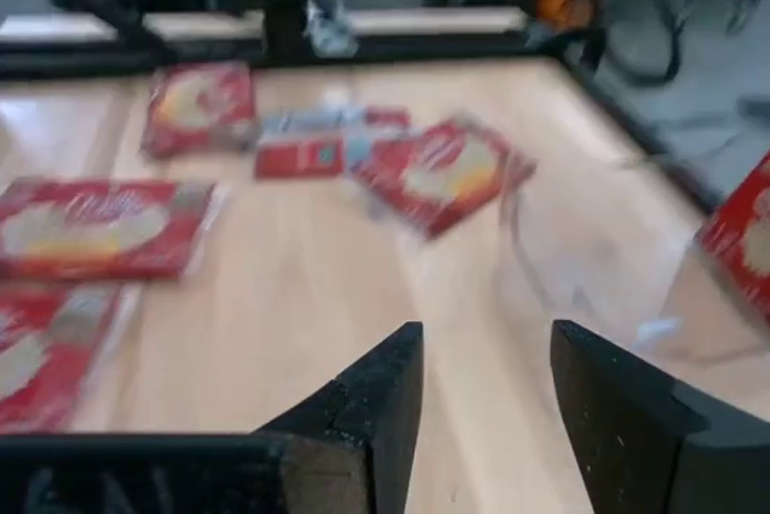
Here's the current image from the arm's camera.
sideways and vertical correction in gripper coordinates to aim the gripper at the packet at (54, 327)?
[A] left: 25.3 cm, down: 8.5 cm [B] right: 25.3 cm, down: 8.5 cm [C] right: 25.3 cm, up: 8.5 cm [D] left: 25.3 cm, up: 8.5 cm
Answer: A
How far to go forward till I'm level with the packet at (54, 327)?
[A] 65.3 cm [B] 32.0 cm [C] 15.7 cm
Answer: C
